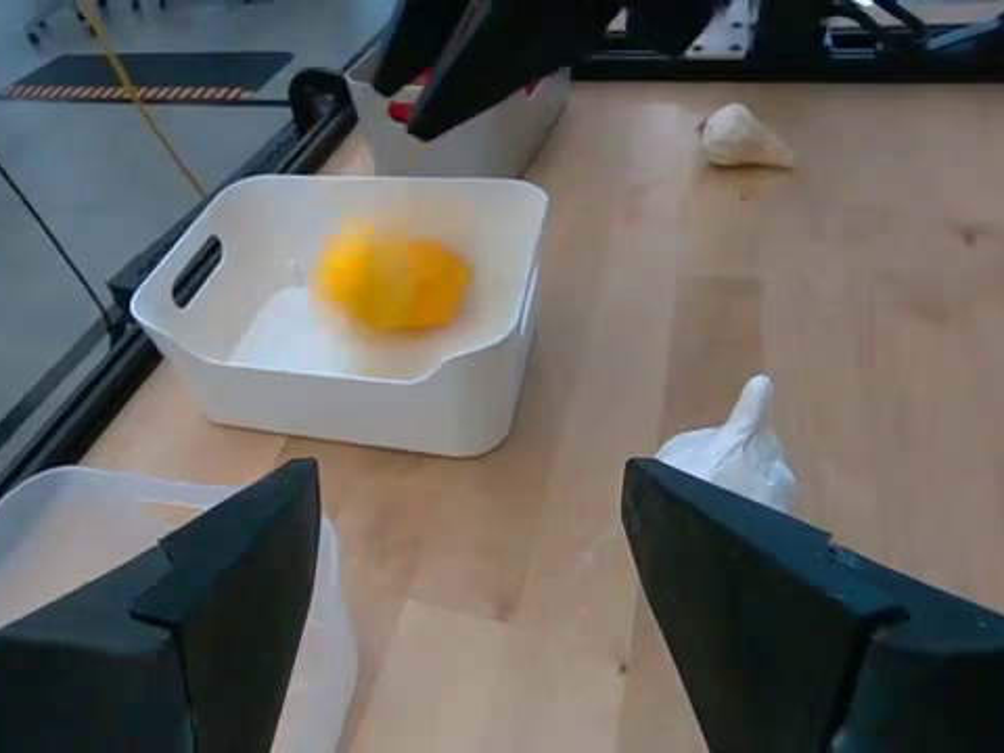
Planning a pinch grasp on the lemon at (392,275): how wide is it?
Answer: Roughly 0.057m
Compute the real length of the lemon at (392,275).
Answer: Roughly 0.088m
What depth would a depth sensor at the camera report for the lemon at (392,275)?
Answer: Roughly 0.380m
